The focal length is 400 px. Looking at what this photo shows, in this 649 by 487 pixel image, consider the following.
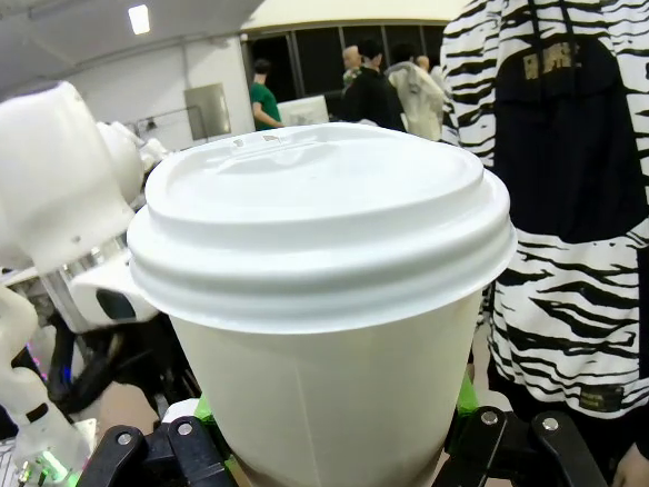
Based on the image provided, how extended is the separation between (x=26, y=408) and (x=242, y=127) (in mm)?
5807

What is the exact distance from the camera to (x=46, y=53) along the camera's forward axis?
3409mm

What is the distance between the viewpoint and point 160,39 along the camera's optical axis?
16.177 ft

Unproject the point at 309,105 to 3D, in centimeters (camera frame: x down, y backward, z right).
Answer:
(-166.3, -467.8, -17.4)

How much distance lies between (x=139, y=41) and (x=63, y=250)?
572.9cm

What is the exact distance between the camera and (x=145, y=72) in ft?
17.036

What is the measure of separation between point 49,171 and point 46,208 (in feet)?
0.078

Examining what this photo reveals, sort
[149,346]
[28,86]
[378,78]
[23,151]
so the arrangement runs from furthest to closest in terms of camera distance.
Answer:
[28,86]
[378,78]
[149,346]
[23,151]

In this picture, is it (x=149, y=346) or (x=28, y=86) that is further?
(x=28, y=86)

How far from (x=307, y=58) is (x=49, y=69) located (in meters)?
3.882

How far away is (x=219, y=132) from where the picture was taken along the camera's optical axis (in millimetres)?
5841

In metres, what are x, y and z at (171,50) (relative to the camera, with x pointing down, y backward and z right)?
(-2.895, -5.272, -2.249)

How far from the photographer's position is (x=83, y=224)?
23.4cm

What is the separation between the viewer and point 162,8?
3.495m

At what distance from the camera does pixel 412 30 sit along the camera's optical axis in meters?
6.233

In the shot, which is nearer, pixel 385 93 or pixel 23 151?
pixel 23 151

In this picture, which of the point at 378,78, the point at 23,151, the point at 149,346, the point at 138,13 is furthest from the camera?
the point at 138,13

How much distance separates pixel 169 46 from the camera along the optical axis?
5231mm

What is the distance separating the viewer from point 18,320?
2.012 feet

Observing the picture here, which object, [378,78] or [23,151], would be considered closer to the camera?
[23,151]

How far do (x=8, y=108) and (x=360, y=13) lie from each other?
22.473 feet

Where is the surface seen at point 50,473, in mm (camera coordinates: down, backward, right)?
(494, -629, -594)

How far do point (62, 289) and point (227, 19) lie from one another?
5.597 meters
